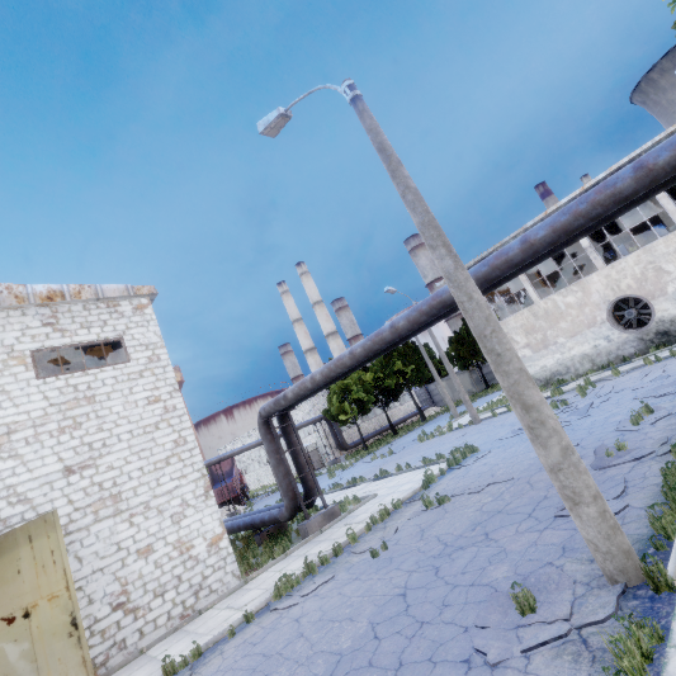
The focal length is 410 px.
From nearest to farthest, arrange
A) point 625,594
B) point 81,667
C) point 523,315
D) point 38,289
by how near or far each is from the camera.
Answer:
point 625,594
point 81,667
point 38,289
point 523,315

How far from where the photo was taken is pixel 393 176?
6989 mm

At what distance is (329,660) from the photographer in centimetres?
692

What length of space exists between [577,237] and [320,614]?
9.75 meters

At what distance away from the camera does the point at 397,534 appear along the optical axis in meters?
11.8

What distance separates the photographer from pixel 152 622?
12010 millimetres

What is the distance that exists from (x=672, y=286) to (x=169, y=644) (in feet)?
89.9

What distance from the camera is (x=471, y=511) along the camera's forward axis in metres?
11.0

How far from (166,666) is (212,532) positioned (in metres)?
5.23

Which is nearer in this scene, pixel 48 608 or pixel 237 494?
pixel 48 608

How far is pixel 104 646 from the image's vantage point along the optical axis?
11148 mm

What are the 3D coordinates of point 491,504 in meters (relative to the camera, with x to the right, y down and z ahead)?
(3.90, 4.22, 10.87)

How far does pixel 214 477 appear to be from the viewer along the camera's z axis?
1830 inches

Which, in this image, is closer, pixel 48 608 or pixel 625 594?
pixel 625 594

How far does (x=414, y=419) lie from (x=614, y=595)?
52.4m

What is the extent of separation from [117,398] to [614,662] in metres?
14.1

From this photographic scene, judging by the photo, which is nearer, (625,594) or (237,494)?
(625,594)

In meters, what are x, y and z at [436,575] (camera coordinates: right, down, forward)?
(1.89, 4.57, 8.25)

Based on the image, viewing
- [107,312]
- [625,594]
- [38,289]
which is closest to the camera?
[625,594]

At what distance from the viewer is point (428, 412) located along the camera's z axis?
52.4 meters

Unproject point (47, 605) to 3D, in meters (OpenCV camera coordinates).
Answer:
(-6.87, 6.28, 9.63)

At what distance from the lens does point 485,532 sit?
9.29 m

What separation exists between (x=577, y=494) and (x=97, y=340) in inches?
578
